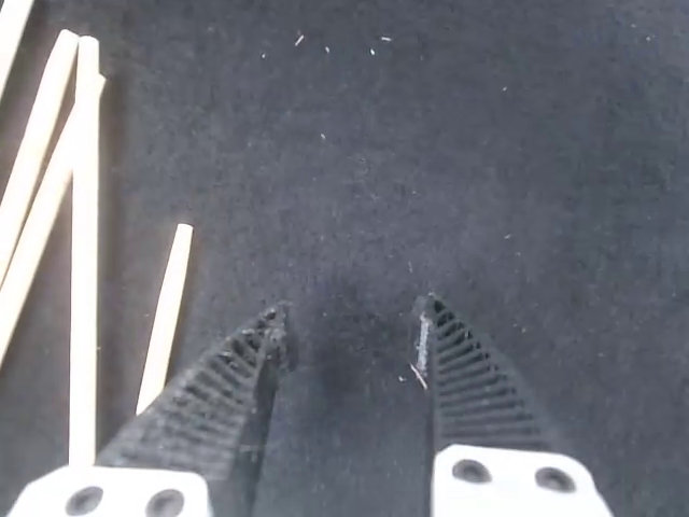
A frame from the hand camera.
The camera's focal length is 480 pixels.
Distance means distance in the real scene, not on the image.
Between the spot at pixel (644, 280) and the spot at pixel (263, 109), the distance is 12.9 cm.
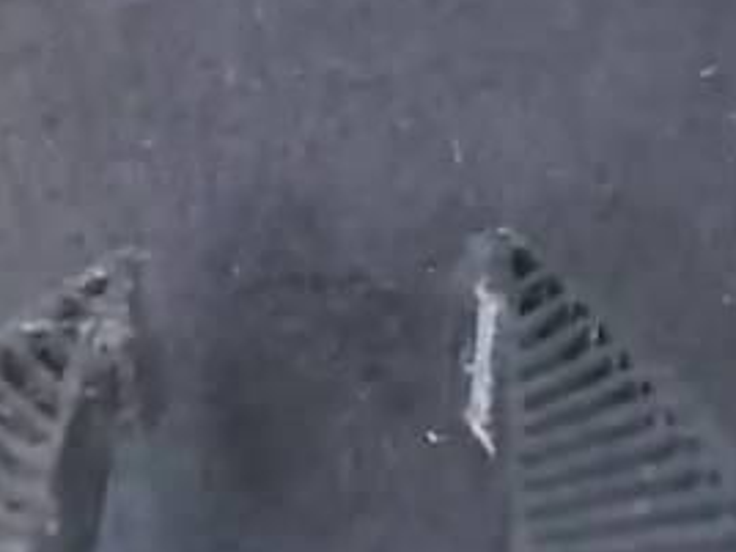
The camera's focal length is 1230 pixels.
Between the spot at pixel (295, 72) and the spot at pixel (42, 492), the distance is 6.2 cm.
